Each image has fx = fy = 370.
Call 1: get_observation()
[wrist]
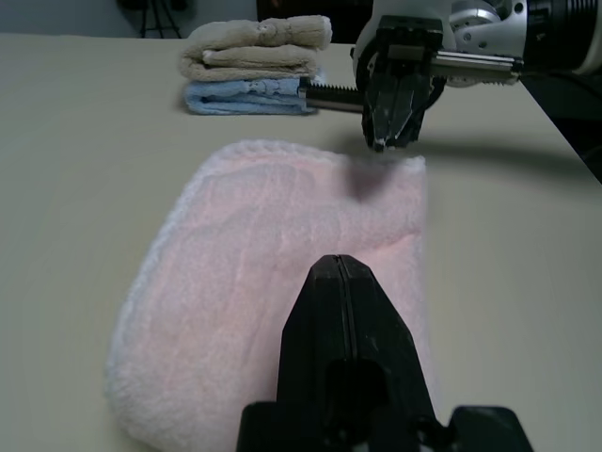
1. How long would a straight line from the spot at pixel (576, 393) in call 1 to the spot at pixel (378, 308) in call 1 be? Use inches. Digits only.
5.8
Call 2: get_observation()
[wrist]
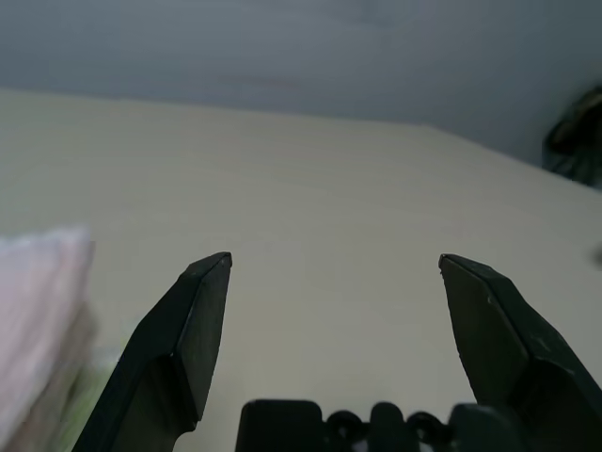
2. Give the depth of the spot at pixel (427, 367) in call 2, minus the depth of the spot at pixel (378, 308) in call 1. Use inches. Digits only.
5.8
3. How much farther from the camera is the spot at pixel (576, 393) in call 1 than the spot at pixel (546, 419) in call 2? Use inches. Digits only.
3.9
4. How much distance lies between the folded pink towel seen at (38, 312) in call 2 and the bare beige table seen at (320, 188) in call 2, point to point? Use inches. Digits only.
16.9
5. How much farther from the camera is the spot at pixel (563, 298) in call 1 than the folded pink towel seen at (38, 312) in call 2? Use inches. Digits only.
4.0
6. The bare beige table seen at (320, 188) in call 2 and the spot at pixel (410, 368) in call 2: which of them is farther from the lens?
bare beige table seen at (320, 188) in call 2
